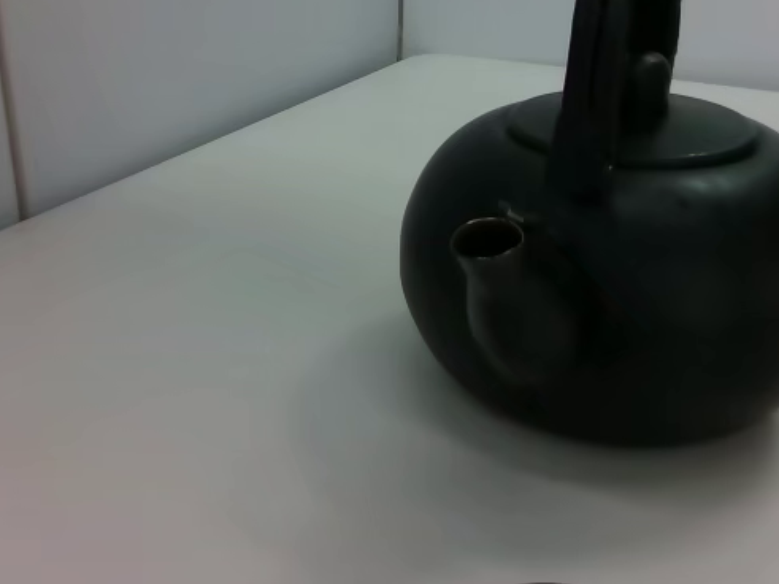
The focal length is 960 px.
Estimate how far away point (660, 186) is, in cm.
25.6
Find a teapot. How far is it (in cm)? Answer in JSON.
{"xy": [625, 253], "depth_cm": 24.9}
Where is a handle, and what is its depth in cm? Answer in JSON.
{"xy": [625, 26], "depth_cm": 24.8}
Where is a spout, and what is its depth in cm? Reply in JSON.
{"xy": [521, 324], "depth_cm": 23.5}
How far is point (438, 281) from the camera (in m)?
0.28
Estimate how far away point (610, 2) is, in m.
0.24
